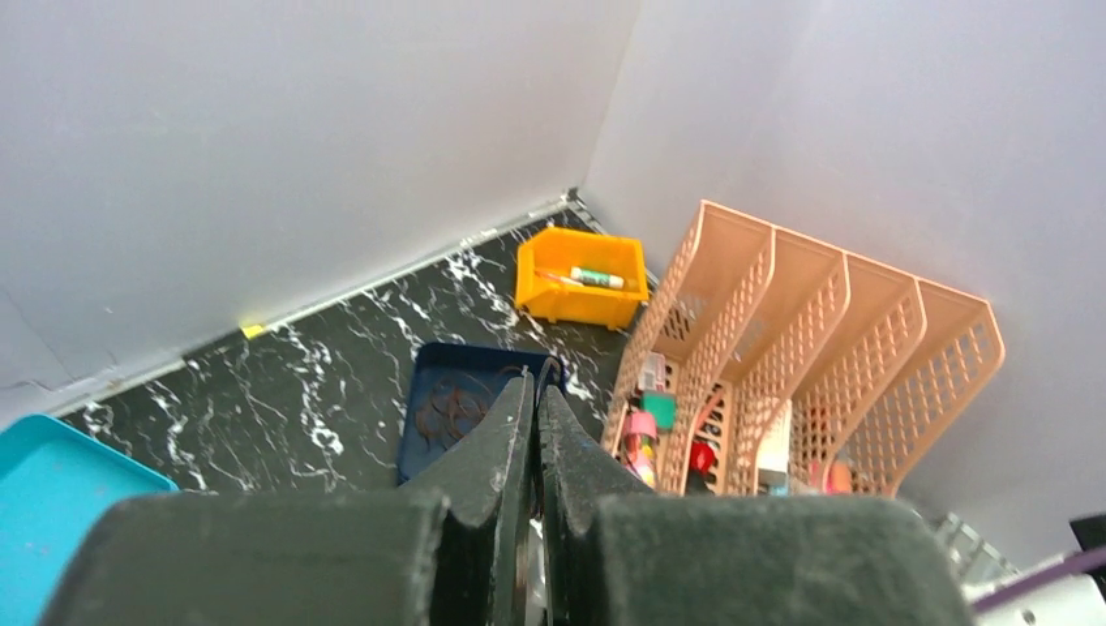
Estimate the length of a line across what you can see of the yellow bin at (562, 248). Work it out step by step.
Physical span ≈ 13.9 cm
Edge pixels: (576, 322), (588, 232)
Span in the image = √((588 - 576)² + (322 - 232)²) = 91 px
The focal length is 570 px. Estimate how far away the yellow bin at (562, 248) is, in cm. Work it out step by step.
Depth = focal length · physical span / span in the image = 570 · 13.9 / 91 = 87.1 cm
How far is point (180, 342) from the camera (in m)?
0.685
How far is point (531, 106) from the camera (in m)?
0.801
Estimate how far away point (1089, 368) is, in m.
0.560
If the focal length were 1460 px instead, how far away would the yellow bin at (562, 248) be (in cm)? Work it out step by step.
Depth = focal length · physical span / span in the image = 1460 · 13.9 / 91 = 223.0 cm
